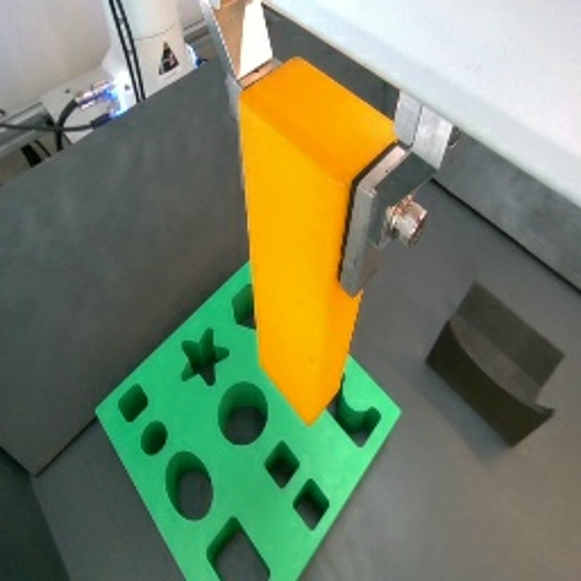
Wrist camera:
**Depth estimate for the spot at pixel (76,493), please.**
It's roughly 15.0 inches from the lens.

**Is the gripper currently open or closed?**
The gripper is partly open, with its jaws closed around an object held between them.

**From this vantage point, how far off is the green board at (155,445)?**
Looks like 15.3 inches.

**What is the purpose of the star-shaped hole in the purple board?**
The board with the star-shaped hole is green rather than purple, and the hole appears intended to receive a piece of matching shape.

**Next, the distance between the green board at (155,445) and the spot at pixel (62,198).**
Approximately 8.9 inches.

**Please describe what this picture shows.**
A robotic gripper holds a long orange block above a green board with variously shaped holes, while a dark block with a curved recess rests to the right on a grey surface and part of a white robot is visible in the background.

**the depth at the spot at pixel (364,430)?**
Maybe 16.2 inches.

